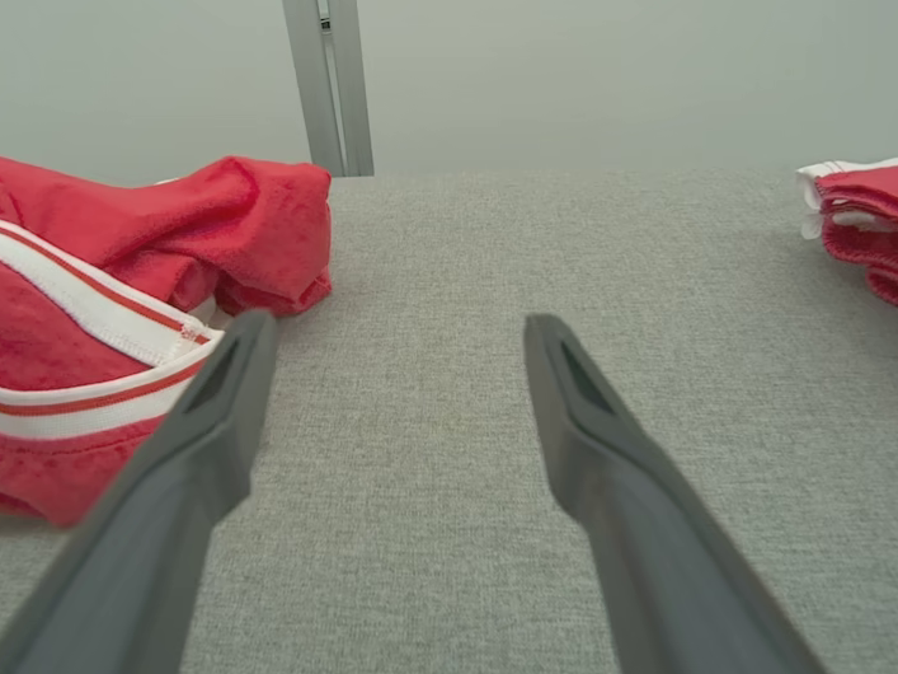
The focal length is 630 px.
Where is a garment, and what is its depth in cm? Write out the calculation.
Pixel: (64, 276)
Endpoints: (49, 520), (56, 173)
Size in pixels = sqrt((56 - 49)^2 + (520 - 173)^2) = 347 px
Physical size: about 12.7 cm
Distance = focal length * physical size / size in pixels = 630 * 12.7 / 347 = 23.1 cm
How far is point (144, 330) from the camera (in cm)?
22.5
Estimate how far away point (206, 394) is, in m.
0.089
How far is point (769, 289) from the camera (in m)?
0.289
